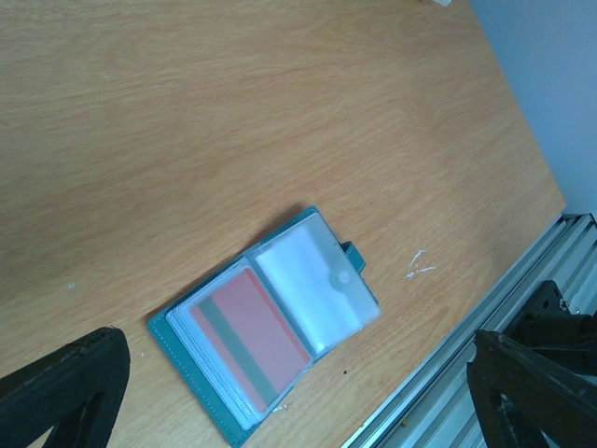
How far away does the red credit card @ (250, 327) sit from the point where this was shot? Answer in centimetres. 25.5
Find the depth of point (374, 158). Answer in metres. 0.378
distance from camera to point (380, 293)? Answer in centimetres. 33.9
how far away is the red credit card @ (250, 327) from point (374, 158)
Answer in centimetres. 21.7
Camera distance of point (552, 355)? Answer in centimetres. 38.3
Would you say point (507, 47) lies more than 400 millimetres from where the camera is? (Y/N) Y
